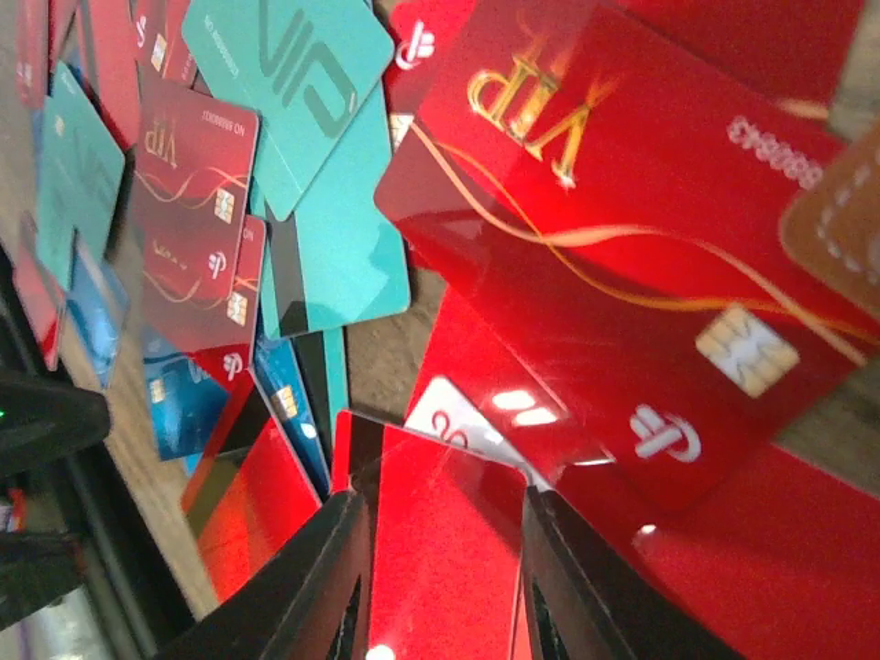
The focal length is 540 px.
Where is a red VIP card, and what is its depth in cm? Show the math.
Location: (655, 288)
Edge pixels: (503, 339), (762, 101)
Apparent span = sqrt((762 - 503)**2 + (339 - 101)**2) = 352 px
Actual span ~ 5.4 cm
Depth = focal length * actual span / apparent span = 540 * 5.4 / 352 = 8.3 cm
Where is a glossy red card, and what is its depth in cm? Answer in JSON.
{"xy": [767, 560], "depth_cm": 7.6}
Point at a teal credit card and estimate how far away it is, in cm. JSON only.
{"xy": [304, 62], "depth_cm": 13.3}
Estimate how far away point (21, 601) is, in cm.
12.3
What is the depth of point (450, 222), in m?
0.107
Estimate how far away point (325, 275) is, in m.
0.133
